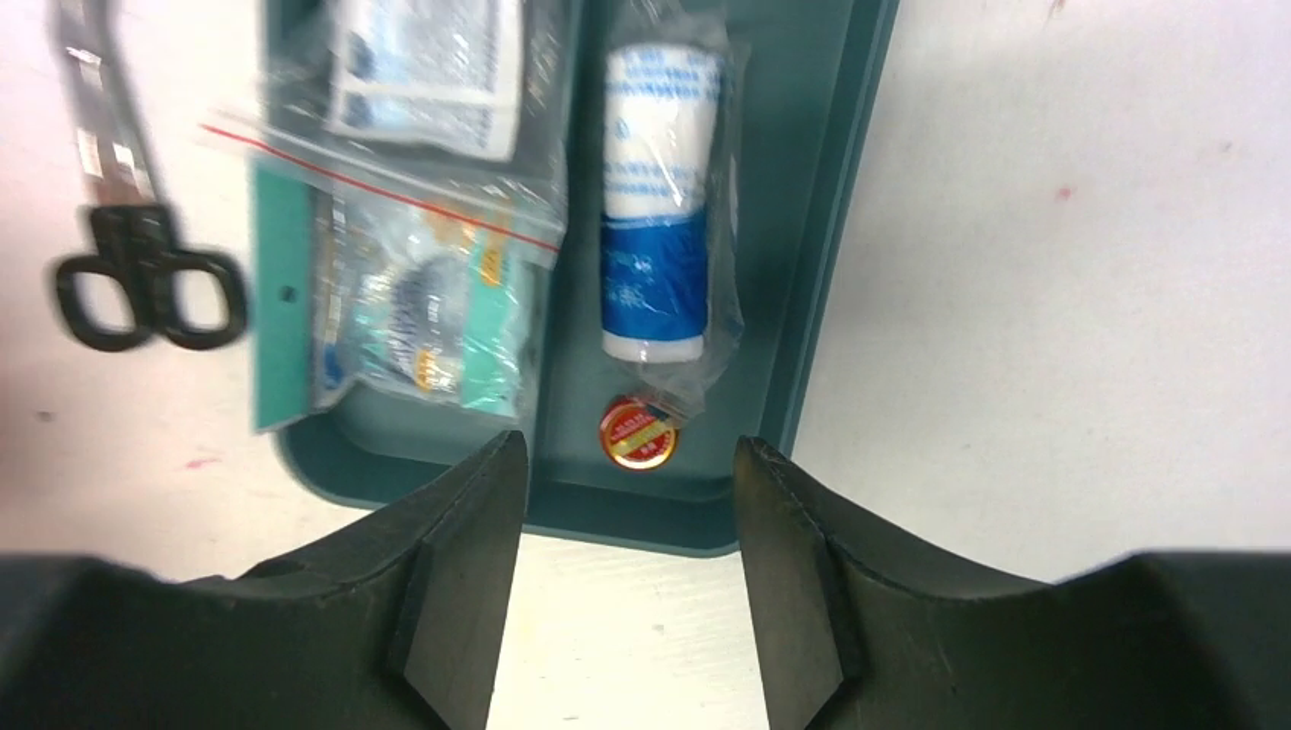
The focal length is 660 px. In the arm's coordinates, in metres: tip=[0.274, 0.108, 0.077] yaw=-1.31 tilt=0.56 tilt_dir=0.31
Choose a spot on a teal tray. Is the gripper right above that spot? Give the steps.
Teal tray: pixel (369, 449)
Spot straight below the gripper: (633, 385)
Gap right in the image ≈ -0.093 m
Gap up in the image ≈ -0.036 m
Image right, in the arm's axes = (cos(yaw), sin(yaw)) = (cos(-1.31), sin(-1.31)) = (0.258, -0.966)
Image up, in the arm's axes = (-sin(yaw), cos(yaw)) = (0.966, 0.258)
Move = gap right × image right + gap up × image up = -0.093 × (0.258, -0.966) + (-0.036) × (0.966, 0.258) = (-0.059, 0.081) m
Goal = tip + move = (0.274, 0.108) + (-0.059, 0.081) = (0.215, 0.189) m
Length of the move = √((-0.059)² + 0.081²) = 0.100 m
Lined up (within 0.02 m)? 0.100 ≥ 0.02, so no
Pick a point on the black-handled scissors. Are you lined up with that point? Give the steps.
Black-handled scissors: pixel (140, 259)
Spot straight below the gripper: (633, 385)
Gap right in the image ≈ -0.158 m
Gap up in the image ≈ 0.031 m
Image right, in the arm's axes = (cos(yaw), sin(yaw)) = (cos(-1.31), sin(-1.31)) = (0.258, -0.966)
Image up, in the arm's axes = (-sin(yaw), cos(yaw)) = (0.966, 0.258)
Move = gap right × image right + gap up × image up = -0.158 × (0.258, -0.966) + 0.031 × (0.966, 0.258) = (-0.011, 0.161) m
Goal = tip + move = (0.274, 0.108) + (-0.011, 0.161) = (0.263, 0.269) m
Length of the move = √((-0.011)² + 0.161²) = 0.161 m
Lined up (within 0.02 m)? 0.161 ≥ 0.02, so no
